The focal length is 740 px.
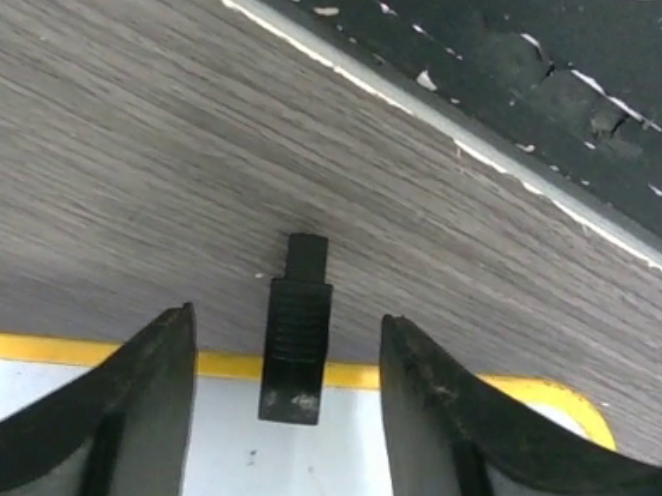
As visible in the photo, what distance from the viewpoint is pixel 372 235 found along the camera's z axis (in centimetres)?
17.2

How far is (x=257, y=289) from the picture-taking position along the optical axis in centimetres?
18.4

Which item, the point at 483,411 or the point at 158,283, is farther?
the point at 158,283

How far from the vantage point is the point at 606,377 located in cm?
21.5

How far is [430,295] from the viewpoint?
0.187 metres

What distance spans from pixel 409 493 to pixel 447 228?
7.3cm

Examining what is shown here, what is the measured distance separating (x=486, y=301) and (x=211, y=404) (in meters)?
0.074

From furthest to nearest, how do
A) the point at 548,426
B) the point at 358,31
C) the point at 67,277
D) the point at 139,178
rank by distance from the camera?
the point at 67,277
the point at 139,178
the point at 358,31
the point at 548,426

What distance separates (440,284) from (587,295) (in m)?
0.038

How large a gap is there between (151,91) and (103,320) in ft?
0.243

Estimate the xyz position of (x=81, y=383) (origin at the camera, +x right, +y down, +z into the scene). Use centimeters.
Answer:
(-3.5, 1.9, 10.1)

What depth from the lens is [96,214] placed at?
0.165 meters

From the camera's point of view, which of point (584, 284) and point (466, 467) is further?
point (584, 284)

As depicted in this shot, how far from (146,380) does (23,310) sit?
0.101 meters

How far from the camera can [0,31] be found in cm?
13.2

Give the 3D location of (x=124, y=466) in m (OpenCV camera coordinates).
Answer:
(-0.025, 0.027, 0.089)

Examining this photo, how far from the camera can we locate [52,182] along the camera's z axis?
158mm

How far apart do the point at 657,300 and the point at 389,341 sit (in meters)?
0.092

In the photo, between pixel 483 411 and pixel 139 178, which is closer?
pixel 483 411

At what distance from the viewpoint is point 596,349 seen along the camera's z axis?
0.205m

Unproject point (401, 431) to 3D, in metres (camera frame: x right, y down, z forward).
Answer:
(0.011, 0.030, 0.123)

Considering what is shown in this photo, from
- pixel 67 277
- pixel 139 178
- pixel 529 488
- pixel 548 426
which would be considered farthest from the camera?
pixel 67 277

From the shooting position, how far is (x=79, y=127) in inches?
5.83
